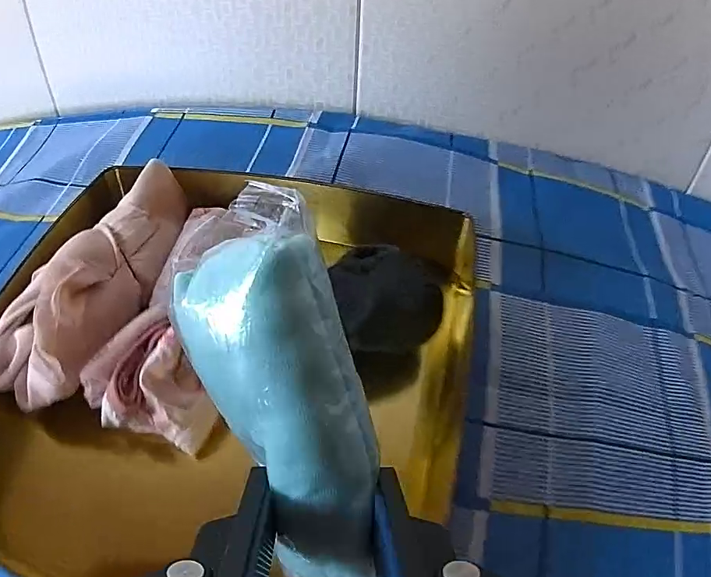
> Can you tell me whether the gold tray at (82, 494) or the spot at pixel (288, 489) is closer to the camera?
the spot at pixel (288, 489)
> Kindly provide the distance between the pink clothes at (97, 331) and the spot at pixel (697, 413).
15.9 inches
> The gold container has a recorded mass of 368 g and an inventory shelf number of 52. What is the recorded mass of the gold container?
The recorded mass of the gold container is 368 g.
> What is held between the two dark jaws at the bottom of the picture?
A light blue item in clear plastic
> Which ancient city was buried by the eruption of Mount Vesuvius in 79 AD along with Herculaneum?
The city of Pompeii was buried by that eruption along with Herculaneum.
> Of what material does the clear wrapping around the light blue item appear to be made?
The clear wrapping appears to be made of thin plastic.
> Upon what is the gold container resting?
The gold container is resting on a blue checked cloth.
